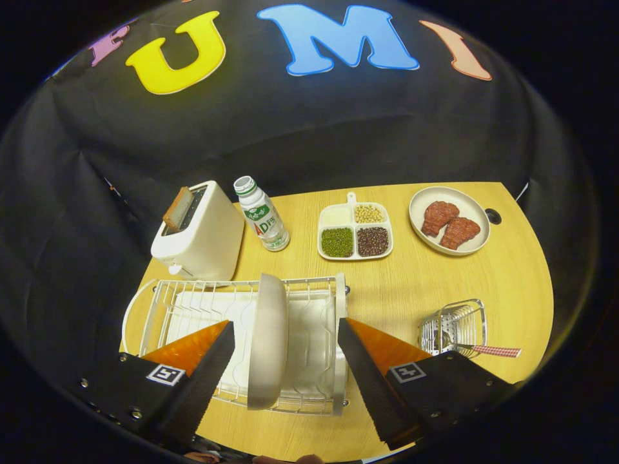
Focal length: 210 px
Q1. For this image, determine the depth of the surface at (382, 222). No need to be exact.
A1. 45 centimeters

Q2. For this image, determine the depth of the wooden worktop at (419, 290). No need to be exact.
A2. 34 centimeters

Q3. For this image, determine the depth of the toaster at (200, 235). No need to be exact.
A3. 35 centimeters

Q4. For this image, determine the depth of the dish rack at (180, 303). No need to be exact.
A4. 40 centimeters

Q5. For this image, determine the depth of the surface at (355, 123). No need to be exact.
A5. 47 centimeters

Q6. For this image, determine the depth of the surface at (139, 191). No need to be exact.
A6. 60 centimeters

